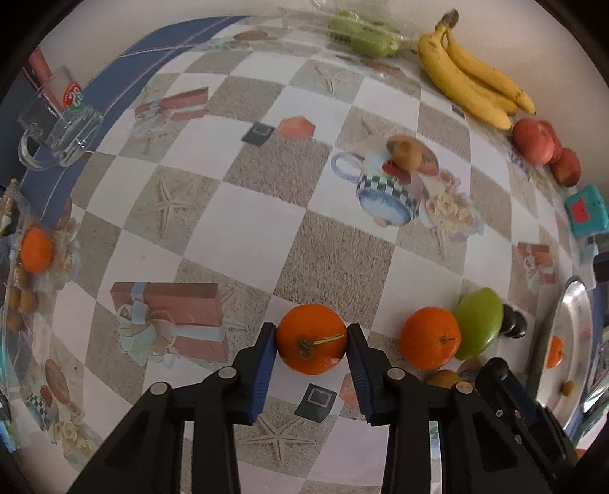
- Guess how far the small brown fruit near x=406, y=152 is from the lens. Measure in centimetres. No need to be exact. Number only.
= 15
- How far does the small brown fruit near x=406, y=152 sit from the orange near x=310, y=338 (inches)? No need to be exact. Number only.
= 6
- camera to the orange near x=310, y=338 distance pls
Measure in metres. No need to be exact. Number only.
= 0.10
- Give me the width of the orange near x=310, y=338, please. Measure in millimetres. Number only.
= 33
